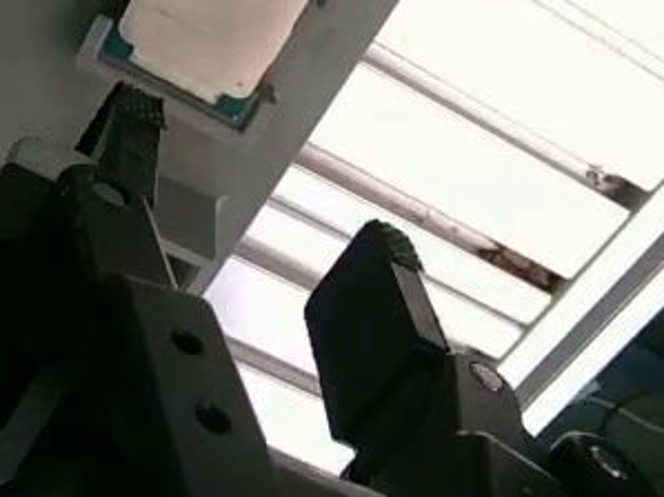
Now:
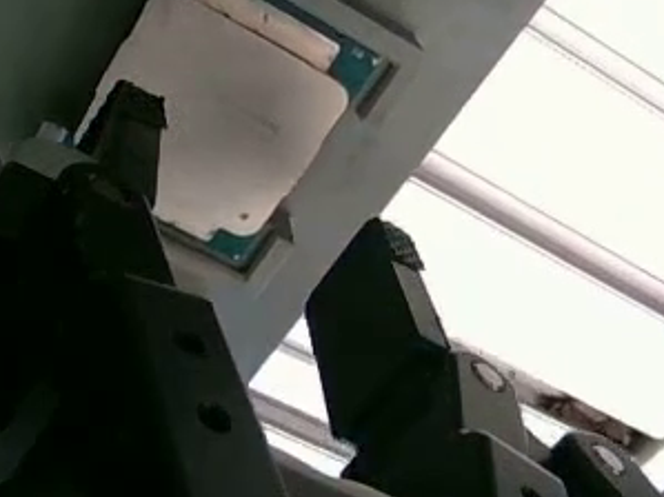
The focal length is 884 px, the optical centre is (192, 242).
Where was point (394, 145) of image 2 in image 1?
[345, 33]
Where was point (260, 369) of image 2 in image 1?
[253, 222]
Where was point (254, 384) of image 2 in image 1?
[252, 234]
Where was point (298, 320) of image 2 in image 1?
[284, 179]
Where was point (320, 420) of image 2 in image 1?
[304, 265]
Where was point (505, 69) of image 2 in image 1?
out of view
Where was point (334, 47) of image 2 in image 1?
out of view
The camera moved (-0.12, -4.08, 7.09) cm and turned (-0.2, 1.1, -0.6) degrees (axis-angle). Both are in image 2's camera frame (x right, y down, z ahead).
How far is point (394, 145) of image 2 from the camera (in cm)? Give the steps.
Match in image 1: (345, 33)
Lens distortion: small
With the camera's turn undone = (345, 33) rotated by (0.2, -1.1, 0.6) degrees = (330, 32)
Shift in y = 32 - 145 = -113 px
Pixels from centre = 32 - 242 = -210 px
Depth = (focal length * move down - pixels from centre * move ahead) / shift = (884 * (-4.08) - (-210) * 7.09) / (-113) = (-3606.72 - (-1488.9)) / (-113) = -2117.82 / (-113) = 18.7 cm
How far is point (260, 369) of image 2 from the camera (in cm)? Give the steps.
Match in image 1: (253, 222)
Lens distortion: small
With the camera's turn undone = (253, 222) rotated by (0.2, -1.1, 0.6) degrees = (236, 219)
Shift in y = 219 - 369 = -150 px
Pixels from centre = 219 - 242 = -23 px
Depth = (focal length * move down - pixels from centre * move ahead) / shift = (884 * (-4.08) - (-23) * 7.09) / (-150) = (-3606.72 - (-163.07)) / (-150) = -3443.65 / (-150) = 23.0 cm
